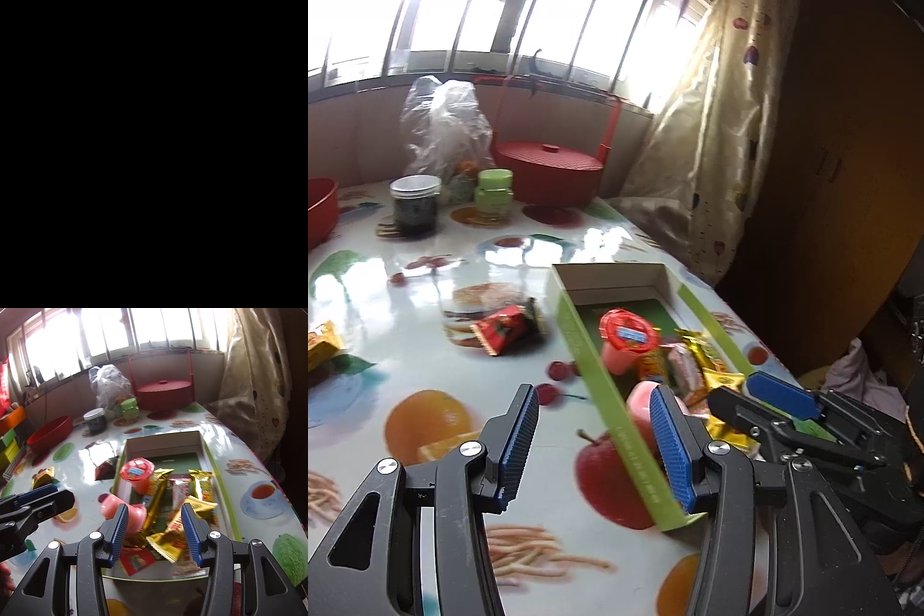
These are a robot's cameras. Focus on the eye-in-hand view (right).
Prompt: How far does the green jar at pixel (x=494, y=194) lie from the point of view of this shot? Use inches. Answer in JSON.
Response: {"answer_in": 14.4}

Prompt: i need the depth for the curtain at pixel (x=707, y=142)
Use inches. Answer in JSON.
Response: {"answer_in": 25.5}

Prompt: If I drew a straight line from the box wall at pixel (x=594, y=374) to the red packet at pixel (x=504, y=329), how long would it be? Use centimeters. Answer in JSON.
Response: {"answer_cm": 8.3}

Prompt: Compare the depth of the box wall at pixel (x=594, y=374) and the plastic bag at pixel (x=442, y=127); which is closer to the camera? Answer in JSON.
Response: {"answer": "box wall"}

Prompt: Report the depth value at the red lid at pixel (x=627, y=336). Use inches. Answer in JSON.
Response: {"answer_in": 8.7}

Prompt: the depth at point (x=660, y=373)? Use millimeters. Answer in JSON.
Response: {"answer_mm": 226}

